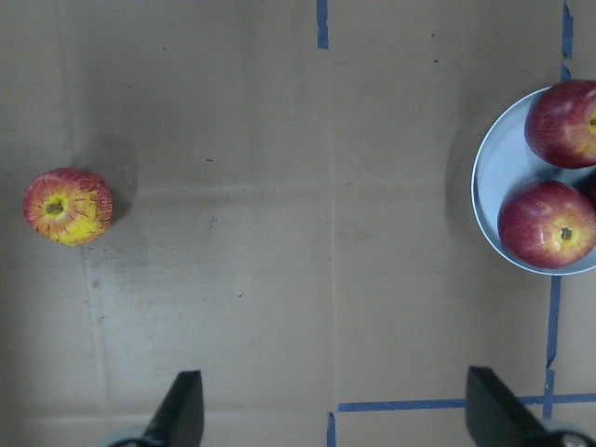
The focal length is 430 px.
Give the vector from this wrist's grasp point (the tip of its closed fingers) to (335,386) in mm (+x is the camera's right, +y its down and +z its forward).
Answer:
(27, 116, 306)

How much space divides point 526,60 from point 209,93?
0.309 meters

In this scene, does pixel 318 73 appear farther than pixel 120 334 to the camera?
No

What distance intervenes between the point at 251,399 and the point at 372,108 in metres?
0.330

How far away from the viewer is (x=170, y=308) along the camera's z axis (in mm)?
450

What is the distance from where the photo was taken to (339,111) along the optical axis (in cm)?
42.2

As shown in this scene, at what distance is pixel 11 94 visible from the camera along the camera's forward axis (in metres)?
0.414

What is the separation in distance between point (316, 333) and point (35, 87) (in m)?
0.370

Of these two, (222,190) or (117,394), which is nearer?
(222,190)

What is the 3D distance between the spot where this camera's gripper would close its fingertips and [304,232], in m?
0.284

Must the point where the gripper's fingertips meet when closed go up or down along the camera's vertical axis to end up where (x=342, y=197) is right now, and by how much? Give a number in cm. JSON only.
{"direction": "up", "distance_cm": 8.5}

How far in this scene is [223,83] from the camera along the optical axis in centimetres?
41.6

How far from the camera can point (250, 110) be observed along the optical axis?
0.420 m

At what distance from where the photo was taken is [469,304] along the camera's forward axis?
1.492ft

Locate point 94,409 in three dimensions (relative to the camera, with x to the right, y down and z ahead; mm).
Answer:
(-221, 199, 465)

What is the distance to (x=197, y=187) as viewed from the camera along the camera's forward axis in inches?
16.99

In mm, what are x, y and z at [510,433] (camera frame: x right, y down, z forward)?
(56, 55, 114)

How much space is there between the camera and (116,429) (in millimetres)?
469

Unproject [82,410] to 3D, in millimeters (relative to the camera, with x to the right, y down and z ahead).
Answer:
(-234, 200, 465)

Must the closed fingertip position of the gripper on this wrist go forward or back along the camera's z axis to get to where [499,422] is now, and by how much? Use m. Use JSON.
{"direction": "back", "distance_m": 0.040}

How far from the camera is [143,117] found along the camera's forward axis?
1.378 feet

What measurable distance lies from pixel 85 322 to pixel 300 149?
287 mm

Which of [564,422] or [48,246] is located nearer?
[48,246]

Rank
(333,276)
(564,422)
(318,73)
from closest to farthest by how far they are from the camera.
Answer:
(318,73) → (333,276) → (564,422)

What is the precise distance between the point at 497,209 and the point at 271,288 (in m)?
0.241

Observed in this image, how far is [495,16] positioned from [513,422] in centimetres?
41.1

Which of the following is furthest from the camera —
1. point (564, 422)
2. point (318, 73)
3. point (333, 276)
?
point (564, 422)
